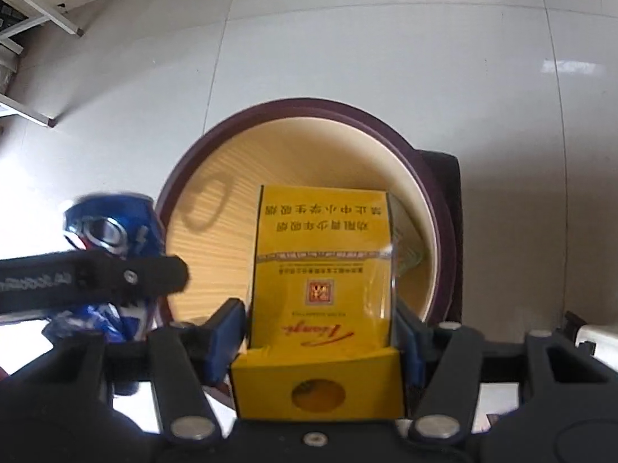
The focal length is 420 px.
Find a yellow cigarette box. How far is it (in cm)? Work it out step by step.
Location: (324, 265)
Opposite edges: (250, 302), (395, 302)
Size in pixels = 395 − 250 = 145 px
Actual size ≈ 4.6 cm
Distance from the camera = focal length × actual size ÷ size in pixels = 420 × 4.6 ÷ 145 = 13.3 cm
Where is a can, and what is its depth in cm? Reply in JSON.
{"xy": [108, 228], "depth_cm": 19.3}
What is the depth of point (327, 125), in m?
0.328
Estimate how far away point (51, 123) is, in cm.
111.3
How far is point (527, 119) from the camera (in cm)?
73.6
